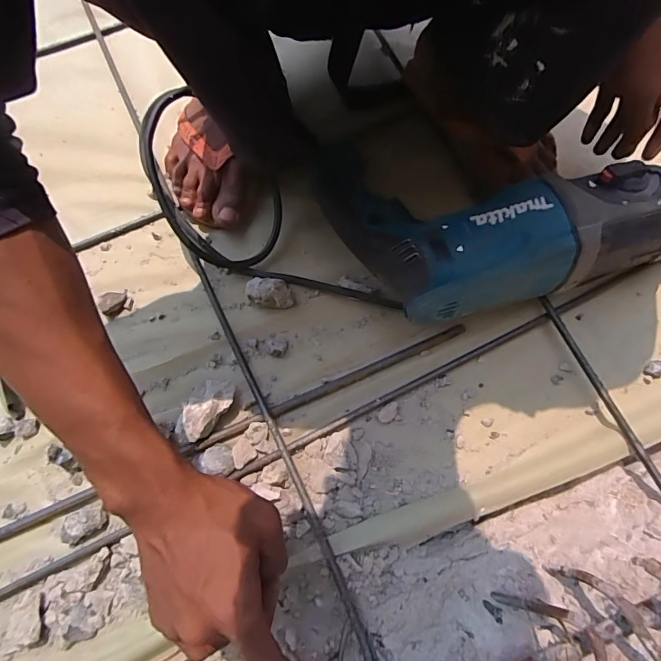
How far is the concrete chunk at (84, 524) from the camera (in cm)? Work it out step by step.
Edges: (60, 539), (107, 513)
Physical size ≈ 4.3 cm
Size in the image = √((107 - 60)² + (539 - 513)²) = 54 px
Focal length ≈ 440 px
Distance = focal length · physical size / size in the image = 440 · 4.3 / 54 = 35.0 cm
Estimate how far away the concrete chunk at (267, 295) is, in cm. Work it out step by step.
Edges: (244, 292), (294, 295)
Physical size ≈ 4.7 cm
Size in the image = √((294 - 244)² + (295 - 292)²) = 50 px
Distance = focal length · physical size / size in the image = 440 · 4.7 / 50 = 41.4 cm
